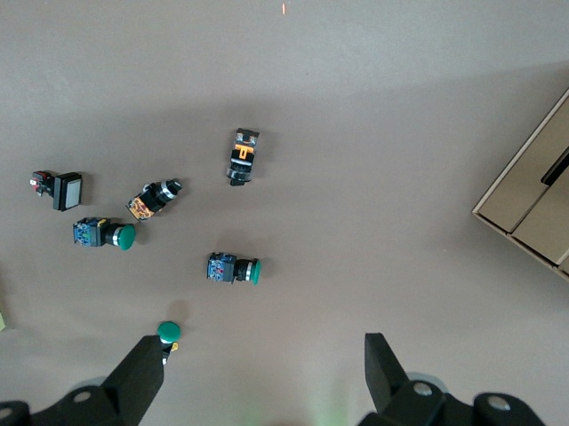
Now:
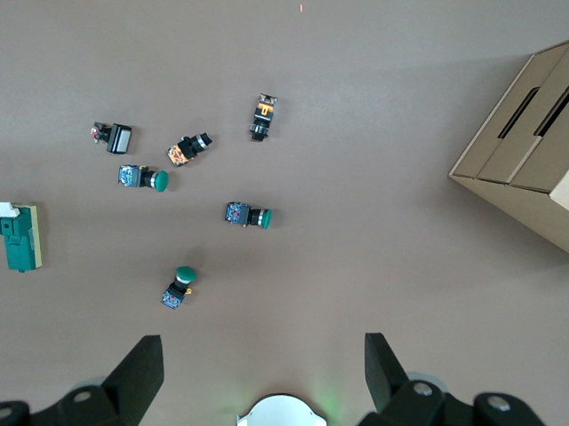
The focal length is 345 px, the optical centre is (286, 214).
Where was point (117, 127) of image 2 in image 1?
[61, 180]
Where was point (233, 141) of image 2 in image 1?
[208, 185]
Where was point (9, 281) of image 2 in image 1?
out of view
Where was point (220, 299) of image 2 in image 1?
[210, 350]
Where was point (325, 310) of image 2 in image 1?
[328, 355]
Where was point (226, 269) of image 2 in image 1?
[214, 321]
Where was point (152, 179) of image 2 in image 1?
[114, 237]
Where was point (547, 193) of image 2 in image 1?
out of view
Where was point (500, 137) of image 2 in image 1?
[543, 181]
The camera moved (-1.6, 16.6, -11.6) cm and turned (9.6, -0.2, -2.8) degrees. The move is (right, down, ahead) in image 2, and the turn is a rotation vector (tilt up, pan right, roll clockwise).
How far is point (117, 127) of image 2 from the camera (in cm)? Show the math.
Same point in image 1: (61, 180)
Lens distortion: small
Corrected for the turn = (61, 180) rotated by (-9.6, 0.2, 2.8) degrees = (64, 227)
Parallax in y = 227 − 127 = 100 px
Pixels from centre = 227 − 214 = 13 px
Depth = (focal length × move down − pixels from centre × move ahead) ÷ parallax = (345 × 16.6 − 13 × (-11.6)) ÷ 100 = (5727 − (-150.8)) ÷ 100 = 5877.8 ÷ 100 = 58.8 cm
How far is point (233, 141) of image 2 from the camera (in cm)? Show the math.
Same point in image 1: (208, 185)
Lens distortion: small
Corrected for the turn = (208, 185) rotated by (-9.6, 0.2, 2.8) degrees = (209, 239)
Parallax in y = 239 − 141 = 98 px
Pixels from centre = 239 − 214 = 25 px
Depth = (focal length × move down − pixels from centre × move ahead) ÷ parallax = (345 × 16.6 − 25 × (-11.6)) ÷ 98 = (5727 − (-290)) ÷ 98 = 6017 ÷ 98 = 61.4 cm
